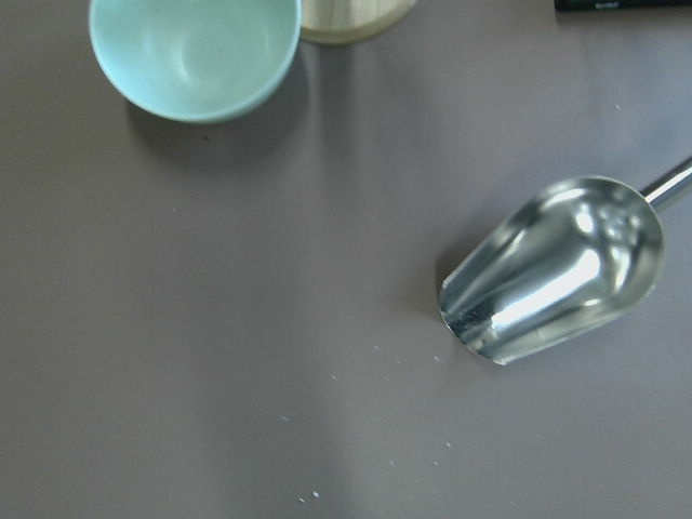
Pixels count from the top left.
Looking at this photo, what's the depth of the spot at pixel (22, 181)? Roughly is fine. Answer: approx. 0.37 metres
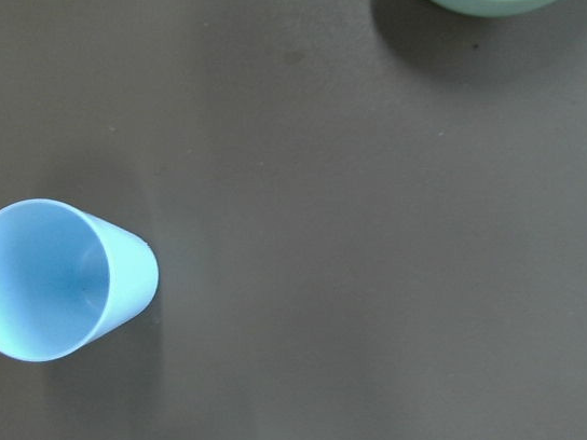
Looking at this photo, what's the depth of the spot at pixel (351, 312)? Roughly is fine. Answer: approx. 0.29 metres
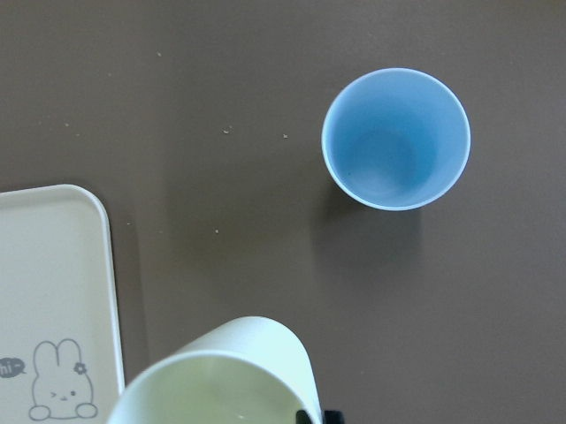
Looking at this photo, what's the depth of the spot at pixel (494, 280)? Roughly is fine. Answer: approx. 0.28 metres
